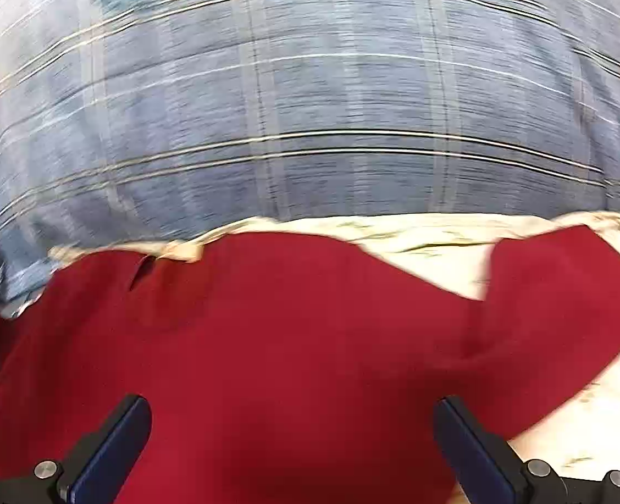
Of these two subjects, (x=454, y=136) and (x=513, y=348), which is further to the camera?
(x=454, y=136)

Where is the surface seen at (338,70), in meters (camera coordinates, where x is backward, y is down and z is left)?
(-0.252, -0.153, -0.026)

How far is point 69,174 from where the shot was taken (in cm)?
26.9

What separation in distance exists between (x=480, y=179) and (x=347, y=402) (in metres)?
0.23

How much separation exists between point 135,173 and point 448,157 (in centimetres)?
28.3

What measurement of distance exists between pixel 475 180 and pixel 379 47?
146 millimetres

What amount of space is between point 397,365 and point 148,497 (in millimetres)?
172

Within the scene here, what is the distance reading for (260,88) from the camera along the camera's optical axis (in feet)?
0.84

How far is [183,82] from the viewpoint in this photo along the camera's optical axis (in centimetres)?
25.2

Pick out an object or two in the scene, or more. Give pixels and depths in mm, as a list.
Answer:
- small red shirt (283, 351): 208 mm

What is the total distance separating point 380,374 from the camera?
19.2 centimetres

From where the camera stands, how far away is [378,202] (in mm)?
302

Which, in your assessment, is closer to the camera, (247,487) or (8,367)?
(247,487)

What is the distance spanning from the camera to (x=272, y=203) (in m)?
0.30

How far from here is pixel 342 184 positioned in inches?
11.52

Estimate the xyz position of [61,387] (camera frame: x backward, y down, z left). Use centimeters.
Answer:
(-19.3, 9.9, 19.3)

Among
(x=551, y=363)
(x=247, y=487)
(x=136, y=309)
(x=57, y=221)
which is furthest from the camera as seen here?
(x=57, y=221)

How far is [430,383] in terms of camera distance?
184 millimetres
